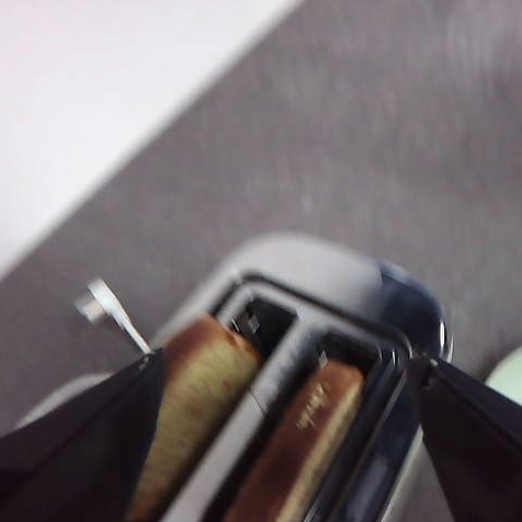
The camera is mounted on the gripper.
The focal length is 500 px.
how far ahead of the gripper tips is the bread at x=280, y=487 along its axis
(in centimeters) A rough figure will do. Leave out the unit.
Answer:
6
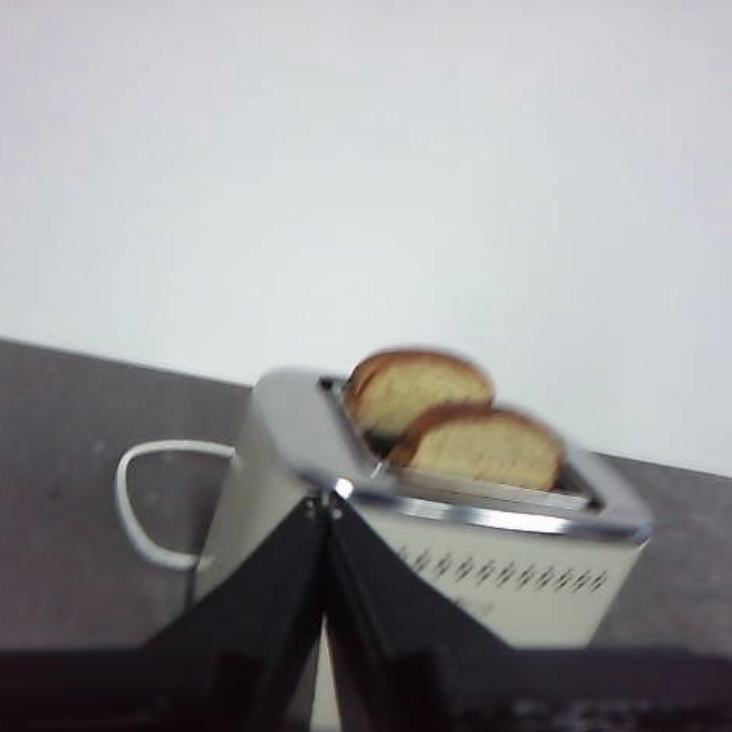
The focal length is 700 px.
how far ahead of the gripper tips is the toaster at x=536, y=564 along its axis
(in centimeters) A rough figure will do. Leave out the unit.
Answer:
22
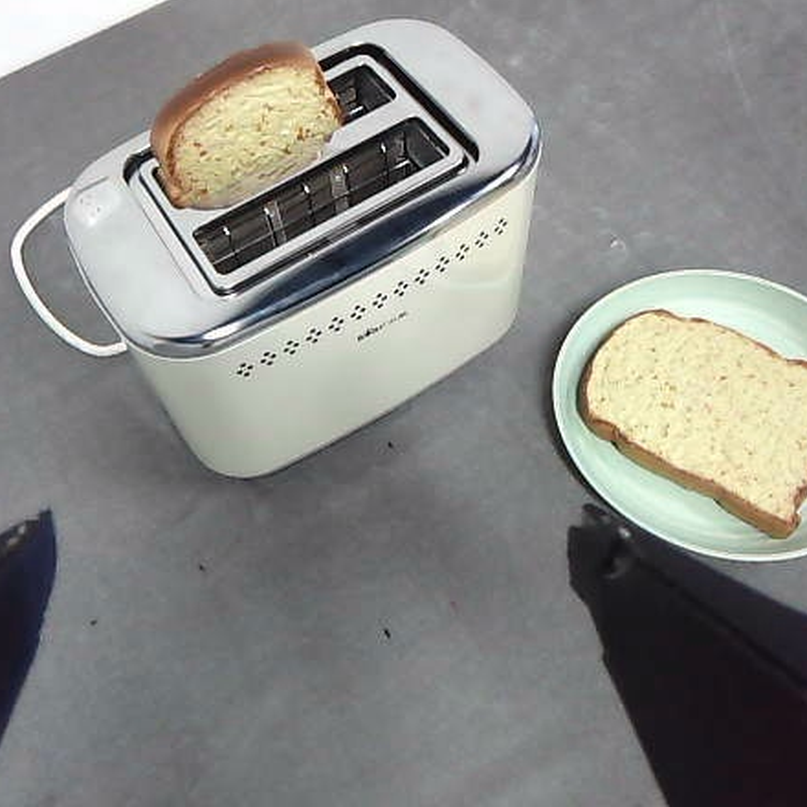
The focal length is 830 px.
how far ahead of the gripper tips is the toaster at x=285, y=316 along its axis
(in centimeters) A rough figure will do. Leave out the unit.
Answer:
28
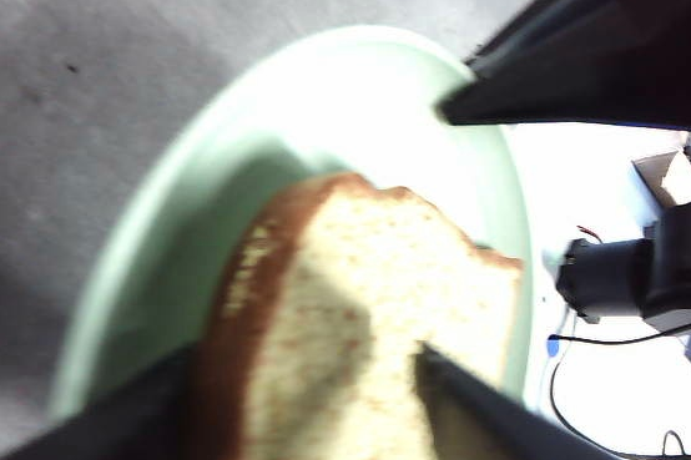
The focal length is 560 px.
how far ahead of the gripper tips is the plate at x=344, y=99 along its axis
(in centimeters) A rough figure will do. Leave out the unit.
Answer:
5
